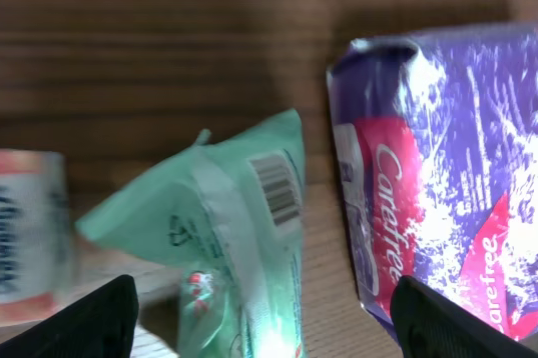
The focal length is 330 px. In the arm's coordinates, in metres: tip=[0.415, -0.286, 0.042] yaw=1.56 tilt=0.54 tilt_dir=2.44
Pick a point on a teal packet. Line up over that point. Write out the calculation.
Teal packet: at (204, 216)
Spot straight below the gripper: (254, 286)
Gap right in the image ≈ -0.014 m
Gap up in the image ≈ 0.022 m
Image right, in the arm's axes = (cos(yaw), sin(yaw)) = (cos(1.56), sin(1.56)) = (0.011, 1.000)
Image up, in the arm's axes = (-sin(yaw), cos(yaw)) = (-1.000, 0.011)
Move = gap right × image right + gap up × image up = -0.014 × (0.011, 1.000) + 0.022 × (-1.000, 0.011) = (-0.022, -0.014) m
Target = tip + move = (0.415, -0.286) + (-0.022, -0.014) = (0.393, -0.300) m
Distance to move = √((-0.022)² + (-0.014)²) = 0.026 m
Lined up already (within 0.02 m)? 0.026 ≥ 0.02, so no
